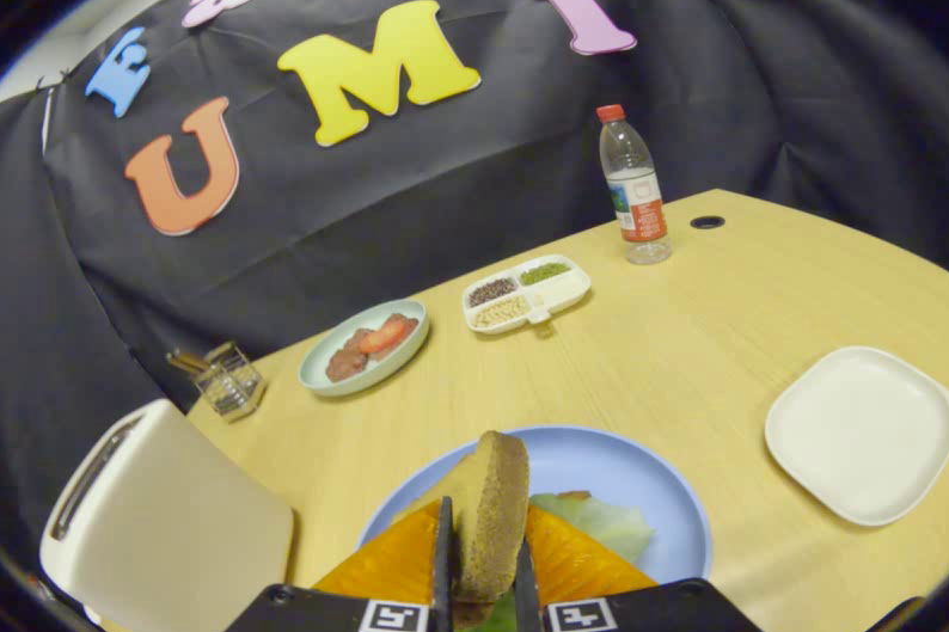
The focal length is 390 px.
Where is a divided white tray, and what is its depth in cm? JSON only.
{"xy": [527, 293], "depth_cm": 48.8}
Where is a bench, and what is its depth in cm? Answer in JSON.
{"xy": [693, 348], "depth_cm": 29.8}
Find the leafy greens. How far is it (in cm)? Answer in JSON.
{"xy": [595, 521], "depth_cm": 17.6}
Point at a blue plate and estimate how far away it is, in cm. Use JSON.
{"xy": [644, 478], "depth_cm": 19.3}
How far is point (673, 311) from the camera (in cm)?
35.9
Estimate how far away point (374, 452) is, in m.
0.330
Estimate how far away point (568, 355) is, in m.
0.363
